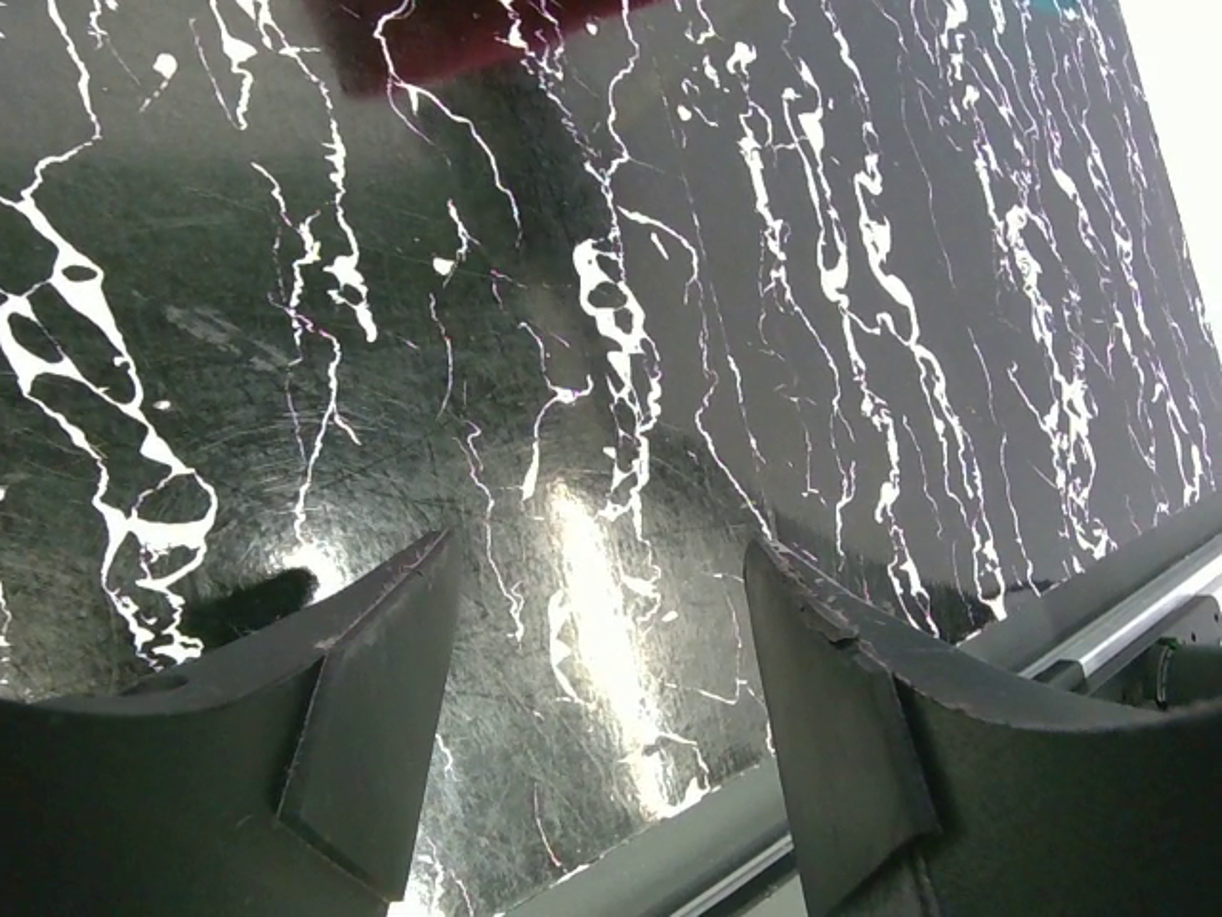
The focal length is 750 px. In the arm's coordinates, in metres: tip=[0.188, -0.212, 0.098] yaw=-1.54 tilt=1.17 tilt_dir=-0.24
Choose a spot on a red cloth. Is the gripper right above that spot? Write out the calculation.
Red cloth: pixel (443, 39)
Where the gripper would land: (445, 585)
Offset right in the picture ≈ -0.015 m
Offset up in the picture ≈ 0.183 m
Picture right, in the arm's axes = (cos(yaw), sin(yaw)) = (cos(-1.54), sin(-1.54)) = (0.031, -1.000)
Picture up, in the arm's axes = (-sin(yaw), cos(yaw)) = (1.000, 0.031)
Move = offset right × picture right + offset up × picture up = -0.015 × (0.031, -1.000) + 0.183 × (1.000, 0.031) = (0.183, 0.021) m
Target = tip + move = (0.188, -0.212) + (0.183, 0.021) = (0.371, -0.191) m
Distance to move = √(0.183² + 0.021²) = 0.184 m
Lined up (within 0.02 m)? 0.184 ≥ 0.02, so no
